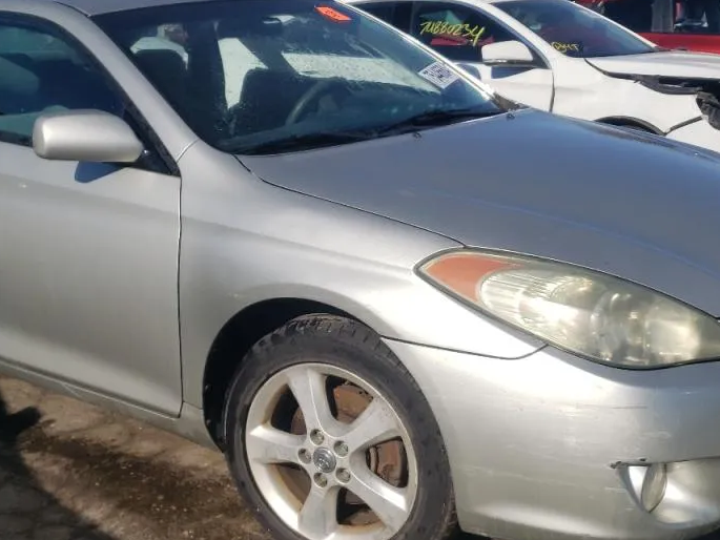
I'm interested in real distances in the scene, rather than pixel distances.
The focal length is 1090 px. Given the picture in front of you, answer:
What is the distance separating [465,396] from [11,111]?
2006 millimetres

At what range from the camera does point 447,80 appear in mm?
4134

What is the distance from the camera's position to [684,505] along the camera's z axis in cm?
258

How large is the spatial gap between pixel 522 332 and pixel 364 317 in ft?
1.33

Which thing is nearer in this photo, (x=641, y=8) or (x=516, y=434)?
(x=516, y=434)

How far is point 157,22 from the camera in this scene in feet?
11.9

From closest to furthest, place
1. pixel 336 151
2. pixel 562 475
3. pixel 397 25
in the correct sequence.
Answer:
pixel 562 475 < pixel 336 151 < pixel 397 25

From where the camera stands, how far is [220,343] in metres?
3.07

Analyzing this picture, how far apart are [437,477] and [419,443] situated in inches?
3.7

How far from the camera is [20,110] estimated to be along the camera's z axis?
3.67 meters

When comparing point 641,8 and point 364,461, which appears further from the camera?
point 641,8

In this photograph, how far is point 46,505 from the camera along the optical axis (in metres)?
3.41

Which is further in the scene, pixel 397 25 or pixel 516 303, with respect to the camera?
pixel 397 25

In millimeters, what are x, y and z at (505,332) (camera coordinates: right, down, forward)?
(338, 147, 2558)

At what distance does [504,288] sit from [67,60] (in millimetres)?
1779

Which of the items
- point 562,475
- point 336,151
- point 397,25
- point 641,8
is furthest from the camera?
point 641,8

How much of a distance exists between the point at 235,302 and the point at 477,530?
0.89m

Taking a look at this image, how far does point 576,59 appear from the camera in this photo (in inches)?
291

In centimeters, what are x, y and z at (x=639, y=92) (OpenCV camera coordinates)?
(181, -115, 719)

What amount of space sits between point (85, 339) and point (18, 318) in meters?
0.32

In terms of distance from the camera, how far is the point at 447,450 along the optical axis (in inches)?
105

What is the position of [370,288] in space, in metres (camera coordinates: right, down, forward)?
(0.03, 0.05, 2.72)

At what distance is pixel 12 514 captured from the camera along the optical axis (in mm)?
3365
